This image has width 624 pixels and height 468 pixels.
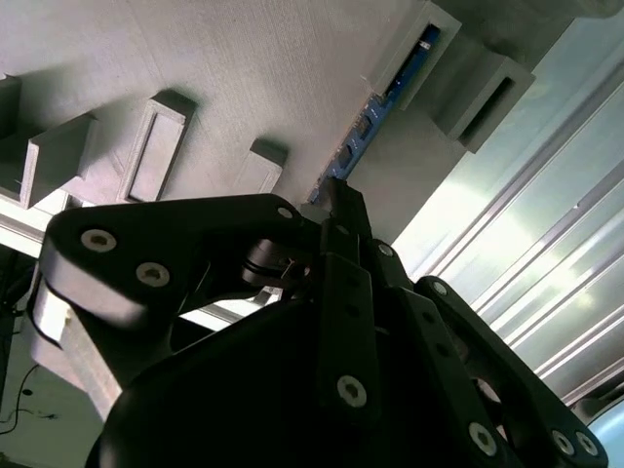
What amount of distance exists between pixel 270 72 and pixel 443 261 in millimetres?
139

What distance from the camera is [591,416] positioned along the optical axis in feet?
0.797

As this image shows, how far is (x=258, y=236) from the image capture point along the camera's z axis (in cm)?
10.7

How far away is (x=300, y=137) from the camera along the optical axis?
0.593 ft

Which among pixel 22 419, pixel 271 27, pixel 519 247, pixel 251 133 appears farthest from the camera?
pixel 22 419

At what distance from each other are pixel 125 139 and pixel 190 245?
124 mm

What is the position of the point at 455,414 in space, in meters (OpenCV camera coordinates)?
(0.026, 0.034, 0.070)

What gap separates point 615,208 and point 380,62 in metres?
0.151

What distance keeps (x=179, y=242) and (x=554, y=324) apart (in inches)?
9.87

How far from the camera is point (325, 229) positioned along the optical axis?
0.121m

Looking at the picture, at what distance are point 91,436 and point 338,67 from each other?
1.977 metres

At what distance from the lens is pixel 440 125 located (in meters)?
0.165

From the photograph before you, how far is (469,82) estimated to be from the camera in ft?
0.515

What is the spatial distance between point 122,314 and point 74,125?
135 mm

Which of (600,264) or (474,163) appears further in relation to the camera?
(600,264)

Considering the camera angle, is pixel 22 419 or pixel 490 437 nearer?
pixel 490 437

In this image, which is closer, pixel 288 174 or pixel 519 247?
pixel 288 174

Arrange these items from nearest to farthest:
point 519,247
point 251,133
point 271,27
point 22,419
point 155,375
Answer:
point 155,375 < point 271,27 < point 251,133 < point 519,247 < point 22,419

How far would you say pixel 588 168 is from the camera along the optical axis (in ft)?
0.624

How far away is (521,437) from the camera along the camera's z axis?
0.088 meters

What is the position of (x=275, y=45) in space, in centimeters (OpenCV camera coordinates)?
(-1.5, -7.7, 16.0)

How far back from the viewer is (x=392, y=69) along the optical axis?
0.142 meters

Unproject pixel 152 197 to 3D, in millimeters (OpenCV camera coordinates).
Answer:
(-78, -17, 191)
